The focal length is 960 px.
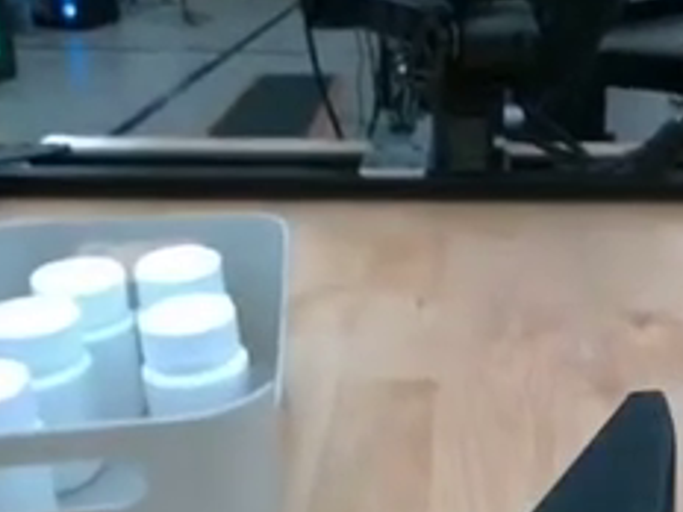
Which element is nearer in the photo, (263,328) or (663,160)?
(263,328)

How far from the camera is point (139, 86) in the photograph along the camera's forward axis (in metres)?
3.729

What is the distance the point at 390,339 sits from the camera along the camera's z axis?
21.03 inches

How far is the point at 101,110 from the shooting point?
11.286 feet

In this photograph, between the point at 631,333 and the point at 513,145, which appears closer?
the point at 631,333

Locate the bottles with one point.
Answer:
(69, 331)

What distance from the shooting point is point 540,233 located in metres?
0.671

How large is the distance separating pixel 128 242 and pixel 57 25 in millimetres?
4213

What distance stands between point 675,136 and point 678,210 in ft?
0.214

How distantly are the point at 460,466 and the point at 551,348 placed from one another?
11.9cm

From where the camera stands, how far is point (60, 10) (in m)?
4.446

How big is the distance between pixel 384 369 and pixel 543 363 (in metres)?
0.082

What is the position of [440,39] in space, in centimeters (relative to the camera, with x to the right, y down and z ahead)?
(7.2, -15.6, 69.0)

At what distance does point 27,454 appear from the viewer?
31.2 centimetres

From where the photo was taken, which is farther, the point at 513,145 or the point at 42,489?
the point at 513,145

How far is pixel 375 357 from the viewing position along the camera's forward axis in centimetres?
51.3

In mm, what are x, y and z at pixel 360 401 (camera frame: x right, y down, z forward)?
(11, 70, 472)

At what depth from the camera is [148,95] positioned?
3.587 m
